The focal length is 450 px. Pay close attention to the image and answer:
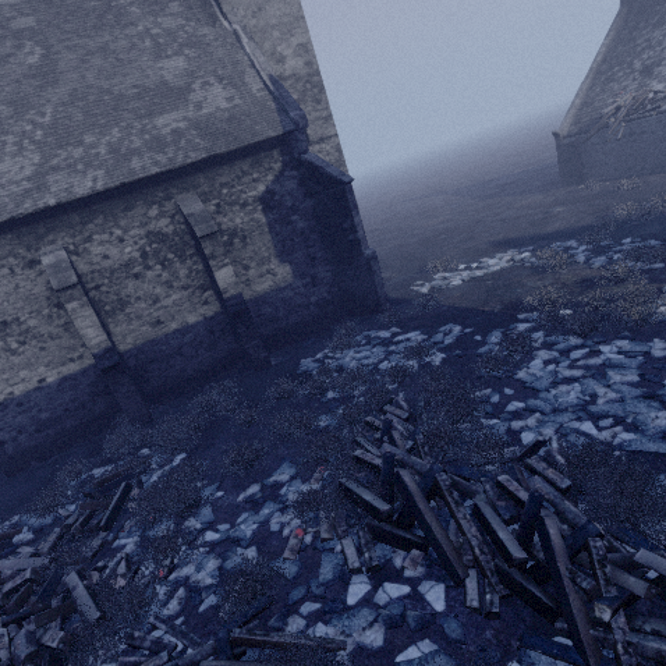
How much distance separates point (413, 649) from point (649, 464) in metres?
4.39

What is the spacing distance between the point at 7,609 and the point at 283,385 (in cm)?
749

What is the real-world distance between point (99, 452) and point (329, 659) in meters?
11.2

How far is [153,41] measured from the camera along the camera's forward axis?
15818 millimetres

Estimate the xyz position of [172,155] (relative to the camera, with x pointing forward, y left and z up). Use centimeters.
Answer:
(1422, 496, 540)

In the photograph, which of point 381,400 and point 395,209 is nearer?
point 381,400

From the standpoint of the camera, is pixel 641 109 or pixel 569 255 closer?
pixel 569 255

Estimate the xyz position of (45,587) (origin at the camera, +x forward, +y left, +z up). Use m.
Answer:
(7.22, 4.92, -4.36)

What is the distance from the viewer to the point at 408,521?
658 cm

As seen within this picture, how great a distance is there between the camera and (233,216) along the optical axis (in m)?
15.5

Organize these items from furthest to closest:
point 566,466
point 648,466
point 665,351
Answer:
point 665,351 > point 566,466 > point 648,466

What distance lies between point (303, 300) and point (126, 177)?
6915 mm

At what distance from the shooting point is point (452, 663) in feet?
14.4

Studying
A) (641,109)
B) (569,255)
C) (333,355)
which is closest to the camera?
(333,355)

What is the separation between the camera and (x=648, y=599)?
4273mm

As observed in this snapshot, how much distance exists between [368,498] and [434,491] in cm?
103

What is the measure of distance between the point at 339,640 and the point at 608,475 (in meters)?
4.15

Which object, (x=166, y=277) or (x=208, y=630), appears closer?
(x=208, y=630)

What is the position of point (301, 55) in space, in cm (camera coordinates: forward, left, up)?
(1802, 120, 1049)

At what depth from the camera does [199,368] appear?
15746 mm

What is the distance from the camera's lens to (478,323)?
43.4ft

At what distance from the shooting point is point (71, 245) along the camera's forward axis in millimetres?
13614

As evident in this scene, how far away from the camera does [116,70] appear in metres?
15.1
